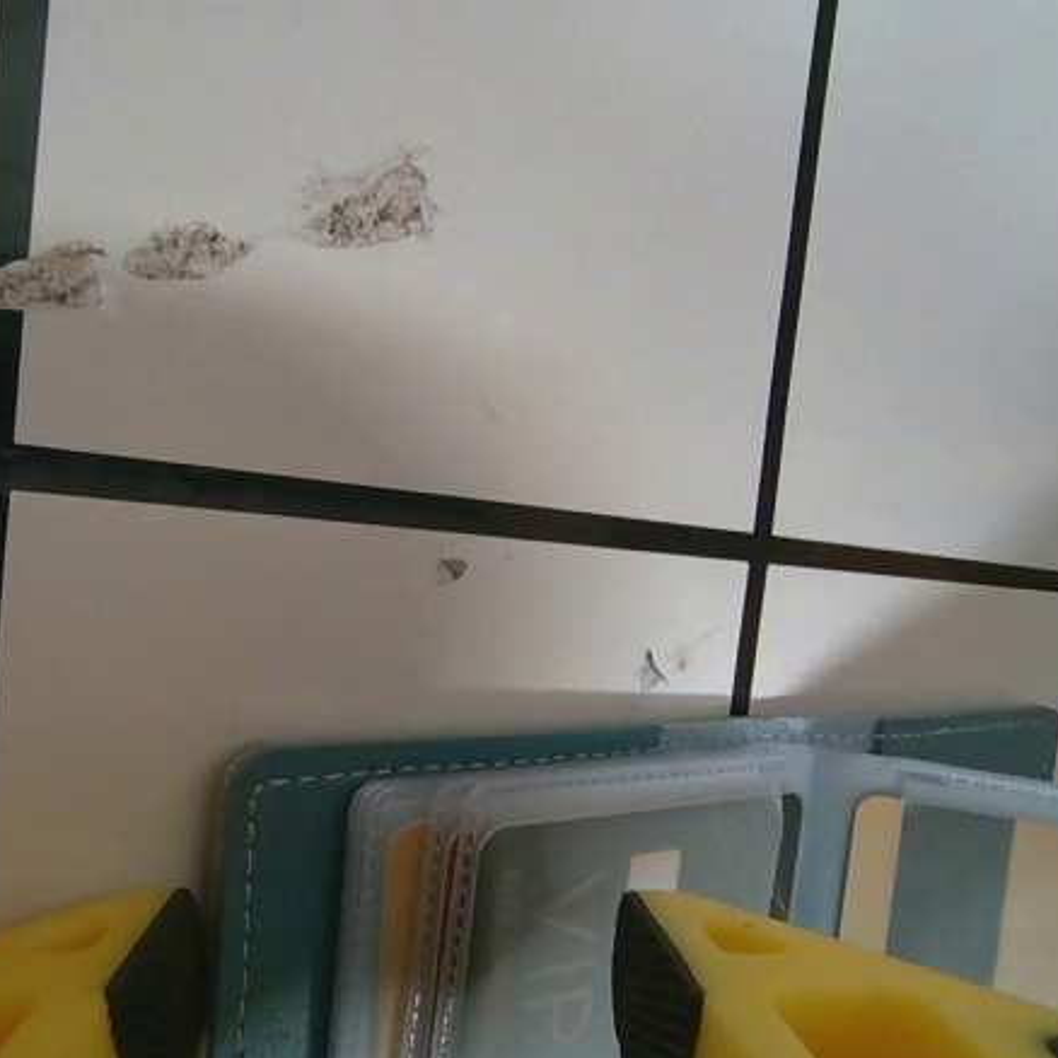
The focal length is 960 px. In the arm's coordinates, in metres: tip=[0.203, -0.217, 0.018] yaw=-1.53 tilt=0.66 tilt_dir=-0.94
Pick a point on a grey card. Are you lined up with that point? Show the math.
Grey card: pixel (593, 967)
Spot straight below the gripper: (380, 912)
Gap right in the picture ≈ 0.027 m
Gap up in the picture ≈ -0.012 m
Picture right, in the arm's axes = (cos(yaw), sin(yaw)) = (cos(-1.53), sin(-1.53)) = (0.041, -0.999)
Picture up, in the arm's axes = (-sin(yaw), cos(yaw)) = (0.999, 0.041)
Move = gap right × picture right + gap up × picture up = 0.027 × (0.041, -0.999) + (-0.012) × (0.999, 0.041) = (-0.011, -0.027) m
Target = tip + move = (0.203, -0.217) + (-0.011, -0.027) = (0.192, -0.244) m
Distance to move = √((-0.011)² + (-0.027)²) = 0.029 m
Lined up (within 0.02 m)? 0.029 ≥ 0.02, so no
